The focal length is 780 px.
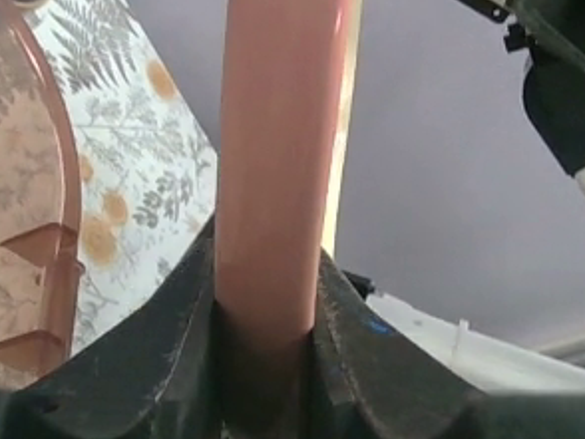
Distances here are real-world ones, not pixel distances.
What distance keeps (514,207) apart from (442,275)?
107mm

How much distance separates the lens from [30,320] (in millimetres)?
274

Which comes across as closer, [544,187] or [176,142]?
[176,142]

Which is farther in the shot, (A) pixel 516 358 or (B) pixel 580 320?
(B) pixel 580 320

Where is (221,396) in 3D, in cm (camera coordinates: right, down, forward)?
(-1.0, 2.5, 11.1)

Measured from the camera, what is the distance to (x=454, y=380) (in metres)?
0.084

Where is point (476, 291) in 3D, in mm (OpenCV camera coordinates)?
(192, 74, 830)

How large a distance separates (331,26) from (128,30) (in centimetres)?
63.7

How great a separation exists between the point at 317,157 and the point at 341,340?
0.022 metres

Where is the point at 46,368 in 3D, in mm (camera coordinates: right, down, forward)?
(-83, 50, 265)

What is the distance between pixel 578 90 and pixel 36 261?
0.276m

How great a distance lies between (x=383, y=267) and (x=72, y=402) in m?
0.774

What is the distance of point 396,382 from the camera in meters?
0.083

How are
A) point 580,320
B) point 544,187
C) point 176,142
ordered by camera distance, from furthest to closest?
point 580,320, point 544,187, point 176,142

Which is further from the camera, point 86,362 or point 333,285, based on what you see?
point 333,285

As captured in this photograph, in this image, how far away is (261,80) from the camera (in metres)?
0.094

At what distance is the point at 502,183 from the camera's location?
30.24 inches

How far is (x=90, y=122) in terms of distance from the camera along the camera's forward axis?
1.942ft

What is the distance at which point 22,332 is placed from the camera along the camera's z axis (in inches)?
10.78

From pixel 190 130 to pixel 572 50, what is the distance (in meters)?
0.476

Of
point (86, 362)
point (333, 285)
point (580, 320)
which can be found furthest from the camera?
point (580, 320)

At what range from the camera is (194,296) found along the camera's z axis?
0.366ft

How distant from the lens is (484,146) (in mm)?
754
